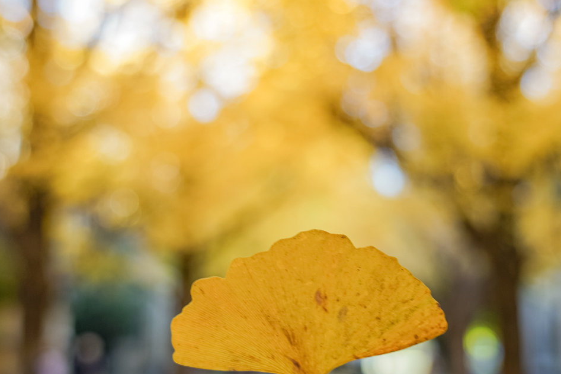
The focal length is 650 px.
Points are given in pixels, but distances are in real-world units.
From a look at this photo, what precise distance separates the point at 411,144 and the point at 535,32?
2393mm

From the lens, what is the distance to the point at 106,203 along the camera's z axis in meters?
17.5

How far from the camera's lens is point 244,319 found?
0.84 meters

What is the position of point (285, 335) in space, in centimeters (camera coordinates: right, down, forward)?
(1, 20, 85)

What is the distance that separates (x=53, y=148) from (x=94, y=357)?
4685mm

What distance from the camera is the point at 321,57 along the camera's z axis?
8876mm

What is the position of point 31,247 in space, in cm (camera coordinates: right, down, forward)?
(-458, 111, 1203)

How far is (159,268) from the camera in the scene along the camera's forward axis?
2798cm

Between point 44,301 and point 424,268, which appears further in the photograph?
point 424,268

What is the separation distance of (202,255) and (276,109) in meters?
11.2

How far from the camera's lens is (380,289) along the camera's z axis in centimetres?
80

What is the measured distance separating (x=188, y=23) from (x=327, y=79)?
2182mm

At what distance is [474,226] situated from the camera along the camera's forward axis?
34.1 feet

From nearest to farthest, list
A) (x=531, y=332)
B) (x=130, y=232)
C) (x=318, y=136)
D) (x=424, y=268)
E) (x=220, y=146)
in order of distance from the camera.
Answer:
(x=318, y=136) < (x=220, y=146) < (x=130, y=232) < (x=424, y=268) < (x=531, y=332)

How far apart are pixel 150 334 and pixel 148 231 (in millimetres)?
12936

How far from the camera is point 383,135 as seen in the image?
32.8 feet

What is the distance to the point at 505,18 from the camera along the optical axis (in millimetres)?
9201

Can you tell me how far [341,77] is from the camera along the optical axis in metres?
9.50

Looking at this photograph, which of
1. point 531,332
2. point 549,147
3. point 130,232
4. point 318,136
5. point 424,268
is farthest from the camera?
point 531,332

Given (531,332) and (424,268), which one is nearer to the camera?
(424,268)

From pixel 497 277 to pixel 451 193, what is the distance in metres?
1.75

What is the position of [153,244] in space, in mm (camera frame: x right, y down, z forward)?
(-3853, 1754, 19711)

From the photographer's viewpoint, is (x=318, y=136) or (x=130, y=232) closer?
(x=318, y=136)
